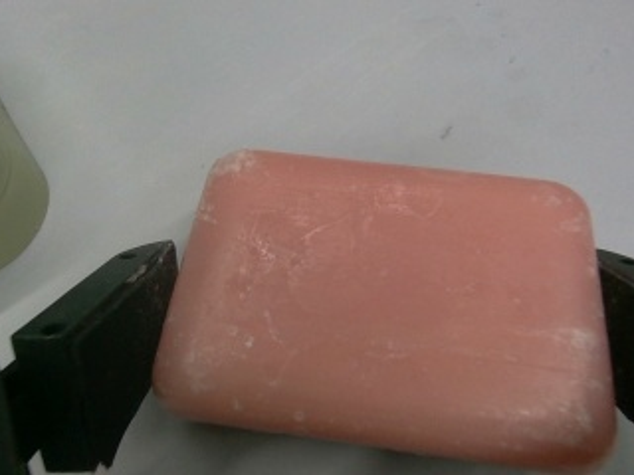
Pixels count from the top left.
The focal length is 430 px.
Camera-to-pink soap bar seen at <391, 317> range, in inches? The pink soap bar seen at <391, 317> is at a depth of 2.6 inches.
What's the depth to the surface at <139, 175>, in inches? In this image, the depth of the surface at <139, 175> is roughly 4.7 inches.
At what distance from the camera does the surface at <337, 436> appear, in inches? The z-distance from the camera to the surface at <337, 436> is 2.5 inches.
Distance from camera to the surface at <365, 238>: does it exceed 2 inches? Yes.
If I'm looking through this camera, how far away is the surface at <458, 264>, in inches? The depth of the surface at <458, 264> is 2.7 inches.
